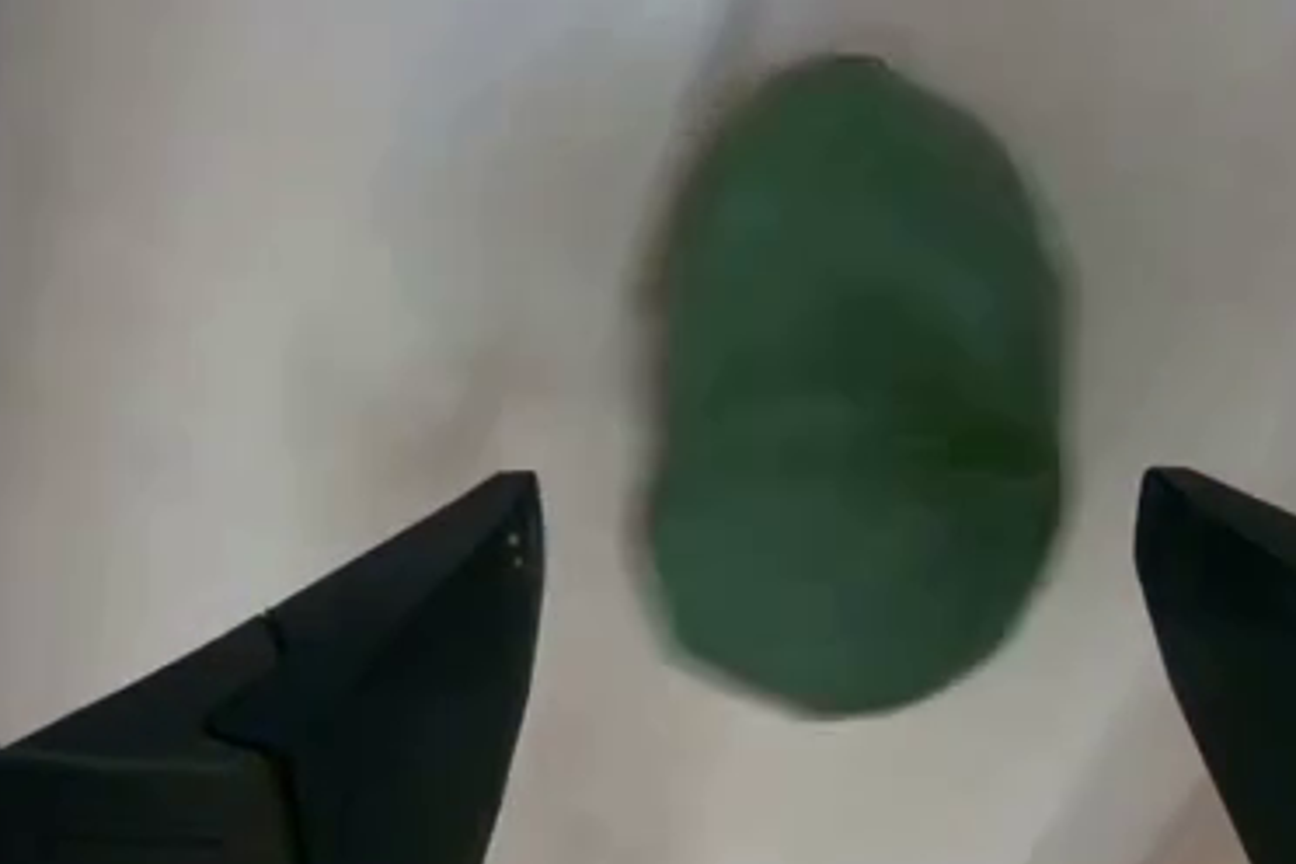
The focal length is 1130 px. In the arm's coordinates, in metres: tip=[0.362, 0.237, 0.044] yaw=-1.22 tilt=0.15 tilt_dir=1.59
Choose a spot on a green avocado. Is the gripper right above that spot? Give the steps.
Green avocado: at (858, 391)
Going straight down, the gripper lands at: (840, 523)
Gap right in the image ≈ 0.002 m
Gap up in the image ≈ 0.013 m
Image right, in the arm's axes = (cos(yaw), sin(yaw)) = (cos(-1.22), sin(-1.22)) = (0.344, -0.939)
Image up, in the arm's axes = (-sin(yaw), cos(yaw)) = (0.939, 0.344)
Move = gap right × image right + gap up × image up = 0.002 × (0.344, -0.939) + 0.013 × (0.939, 0.344) = (0.013, 0.003) m
Target = tip + move = (0.362, 0.237) + (0.013, 0.003) = (0.375, 0.240) m
Length of the move = √(0.013² + 0.003²) = 0.013 m
Lined up (within 0.02 m)? 0.013 < 0.02, so yes
